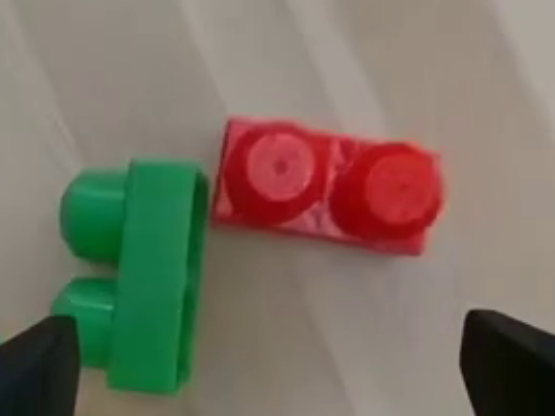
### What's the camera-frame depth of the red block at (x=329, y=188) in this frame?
18.9 cm

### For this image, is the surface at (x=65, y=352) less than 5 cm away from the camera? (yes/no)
no

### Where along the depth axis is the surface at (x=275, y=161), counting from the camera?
18.2 cm

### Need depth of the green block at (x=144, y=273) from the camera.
18.2 cm

